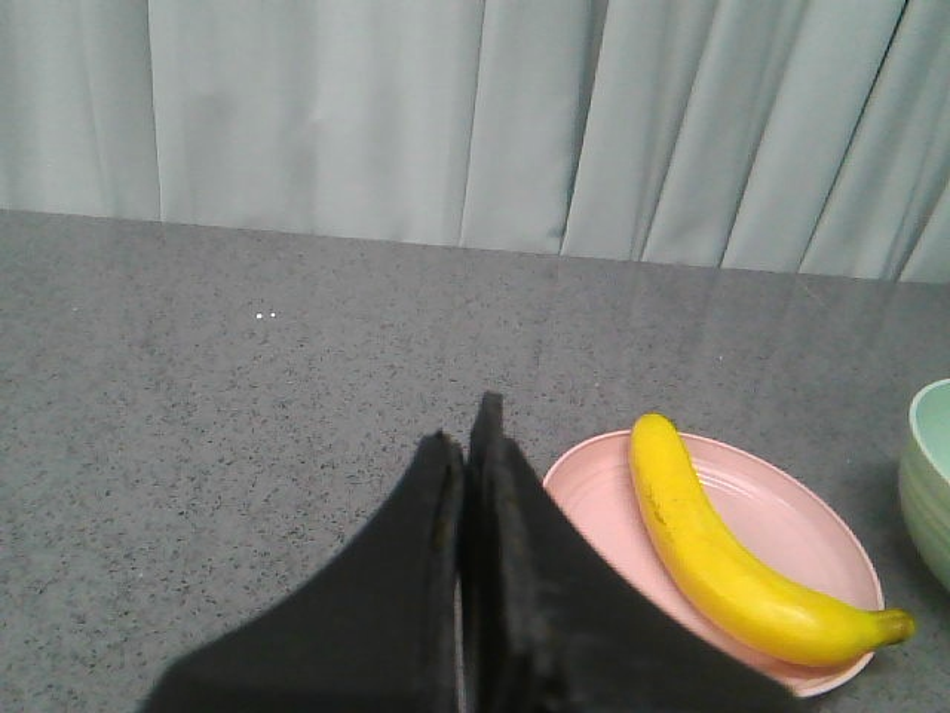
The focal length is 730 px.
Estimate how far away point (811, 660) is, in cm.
37.0
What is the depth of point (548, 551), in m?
0.083
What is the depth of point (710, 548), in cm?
40.5
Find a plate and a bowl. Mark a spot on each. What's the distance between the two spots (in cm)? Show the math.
Plate: at (774, 513), depth ≈ 47.9 cm
Bowl: at (925, 459), depth ≈ 40.8 cm
Difference across the image ≈ 7.3 cm
Depth difference = 47.9 - 40.8 = 7.1 cm
Straight-line distance = √(difference across the image² + depth difference²) = √(7.3² + 7.1²) = 10.2 cm
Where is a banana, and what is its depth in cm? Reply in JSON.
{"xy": [780, 617], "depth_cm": 37.3}
